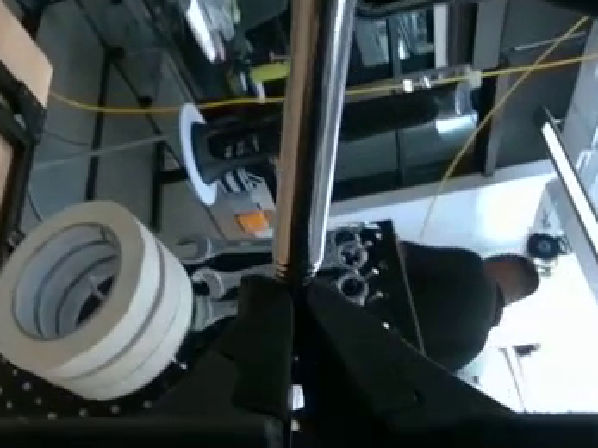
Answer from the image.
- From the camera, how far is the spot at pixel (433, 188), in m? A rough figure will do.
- 4.76 m
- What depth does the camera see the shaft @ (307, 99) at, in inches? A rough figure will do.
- 4 in
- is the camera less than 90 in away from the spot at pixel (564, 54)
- nope
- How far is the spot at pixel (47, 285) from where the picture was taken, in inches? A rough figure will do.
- 14 in
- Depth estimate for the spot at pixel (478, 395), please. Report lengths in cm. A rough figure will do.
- 6 cm
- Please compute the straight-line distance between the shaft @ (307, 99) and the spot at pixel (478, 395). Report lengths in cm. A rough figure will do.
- 5 cm
